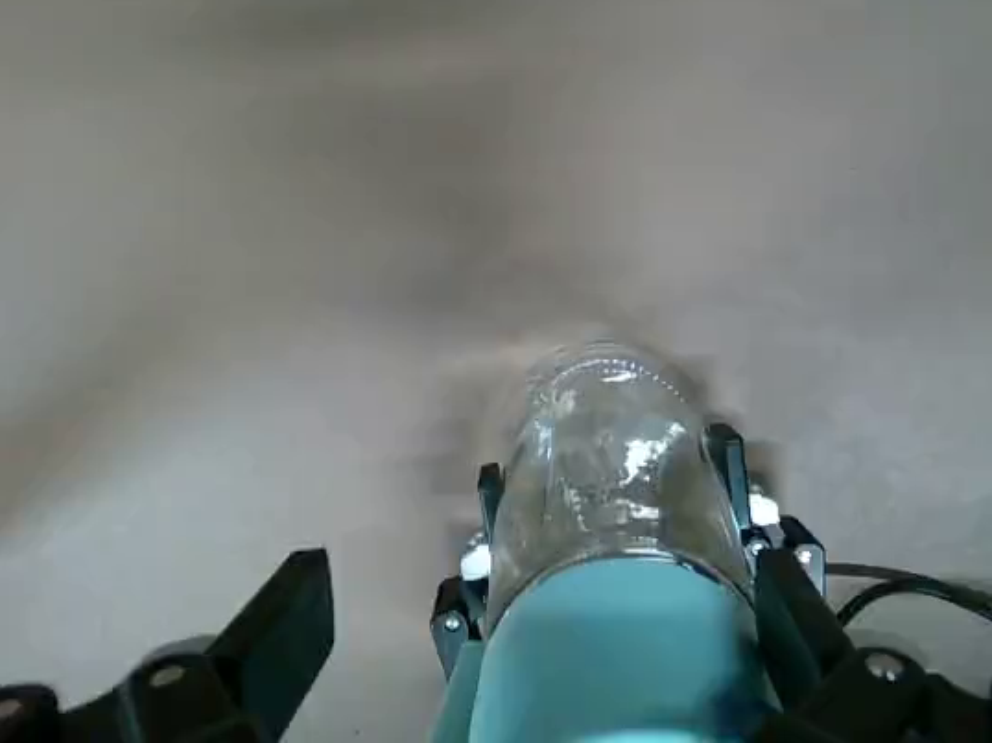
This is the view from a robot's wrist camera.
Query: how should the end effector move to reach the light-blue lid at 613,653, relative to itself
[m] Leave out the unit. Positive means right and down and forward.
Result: [0.014, 0.010, -0.020]
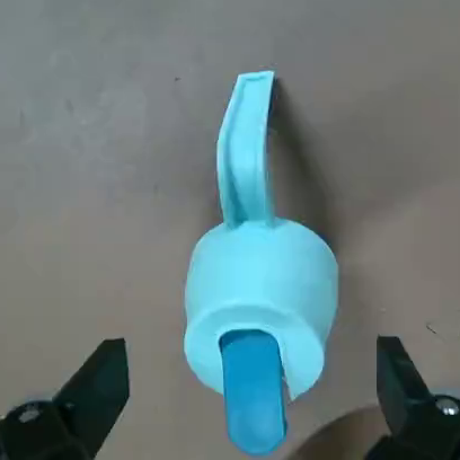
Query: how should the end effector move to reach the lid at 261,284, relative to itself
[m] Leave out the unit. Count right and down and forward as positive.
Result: [0.002, -0.021, 0.004]
